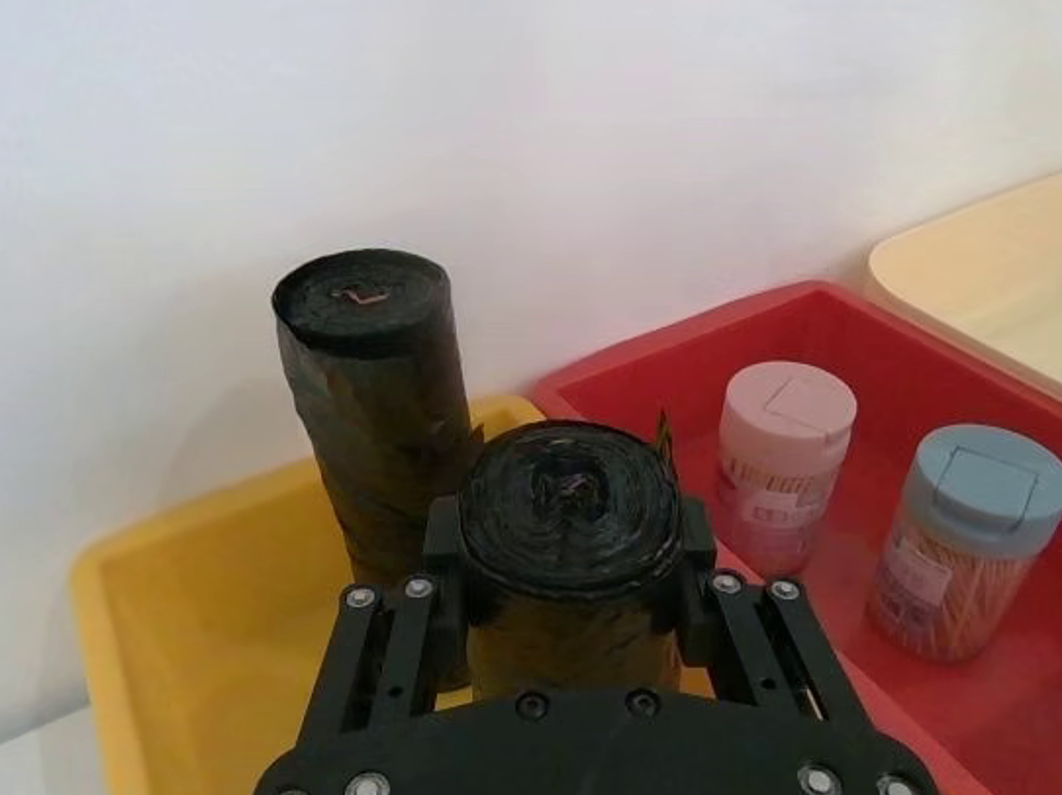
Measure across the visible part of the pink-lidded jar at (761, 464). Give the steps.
Real span ≈ 4.6 cm
Edge pixels: (720, 456), (835, 481)
Span in pixels = √((835 − 720)² + (481 − 456)²) = 118 px
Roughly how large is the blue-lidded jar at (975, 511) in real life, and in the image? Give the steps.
Real span ≈ 9.2 cm
Edge pixels: (907, 647), (1014, 434)
Span in pixels = √((1014 − 907)² + (647 − 434)²) = 238 px
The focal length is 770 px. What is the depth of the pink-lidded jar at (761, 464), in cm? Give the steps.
Depth = focal length × real span / span in pixels = 770 × 4.6 / 118 = 30.0 cm
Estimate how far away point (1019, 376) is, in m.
0.330
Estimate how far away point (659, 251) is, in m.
0.342
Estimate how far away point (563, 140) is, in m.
0.284
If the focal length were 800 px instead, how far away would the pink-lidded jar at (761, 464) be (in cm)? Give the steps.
Depth = focal length × real span / span in pixels = 800 × 4.6 / 118 = 31.2 cm
